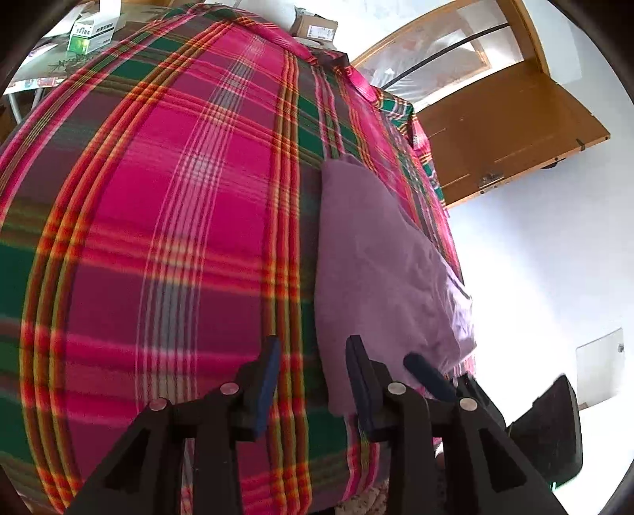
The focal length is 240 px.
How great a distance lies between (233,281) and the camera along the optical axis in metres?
0.138

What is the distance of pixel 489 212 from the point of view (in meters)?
1.262

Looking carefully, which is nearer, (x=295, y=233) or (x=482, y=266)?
(x=295, y=233)

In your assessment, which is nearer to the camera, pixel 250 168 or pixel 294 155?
pixel 250 168

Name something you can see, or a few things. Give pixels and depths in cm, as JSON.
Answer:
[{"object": "folded purple garment", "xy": [377, 269], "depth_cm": 19.6}, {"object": "pink plaid bedsheet", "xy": [159, 238], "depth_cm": 11.3}, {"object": "open wooden door", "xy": [495, 135], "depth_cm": 102.0}]

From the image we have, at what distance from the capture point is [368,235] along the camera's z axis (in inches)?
7.75

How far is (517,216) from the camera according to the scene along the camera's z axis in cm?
110.2

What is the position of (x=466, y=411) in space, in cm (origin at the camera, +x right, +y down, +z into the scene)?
(5.3, 4.7, 6.3)

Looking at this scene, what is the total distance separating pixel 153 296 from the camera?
10.4 cm

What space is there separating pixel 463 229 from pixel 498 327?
69.2 centimetres

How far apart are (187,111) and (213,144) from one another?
42mm

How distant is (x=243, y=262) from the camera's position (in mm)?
146

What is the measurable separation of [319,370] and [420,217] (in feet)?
1.188

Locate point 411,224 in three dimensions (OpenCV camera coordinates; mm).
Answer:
(125, -69, 289)

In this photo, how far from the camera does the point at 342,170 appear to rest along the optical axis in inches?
8.25

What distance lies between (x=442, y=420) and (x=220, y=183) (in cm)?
18.1

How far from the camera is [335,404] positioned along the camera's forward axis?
0.140 m

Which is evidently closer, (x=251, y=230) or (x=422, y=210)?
(x=251, y=230)
